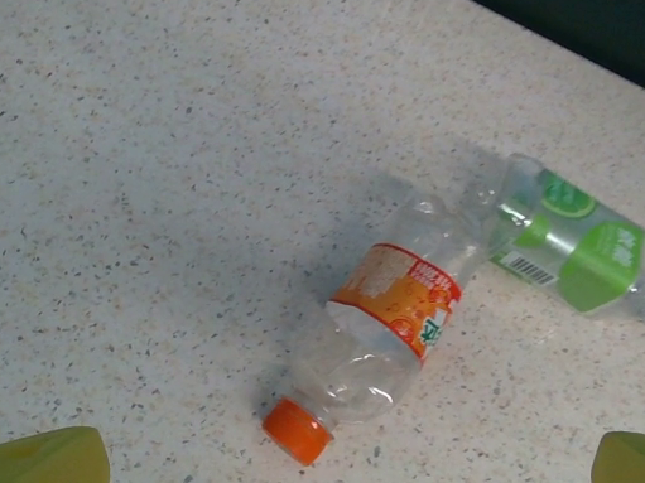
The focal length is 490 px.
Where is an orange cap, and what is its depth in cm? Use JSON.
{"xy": [289, 424], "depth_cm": 21.9}
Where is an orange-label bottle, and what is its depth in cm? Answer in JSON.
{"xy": [396, 288], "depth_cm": 23.8}
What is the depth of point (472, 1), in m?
0.444
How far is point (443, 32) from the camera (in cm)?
41.4
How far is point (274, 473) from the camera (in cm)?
23.8
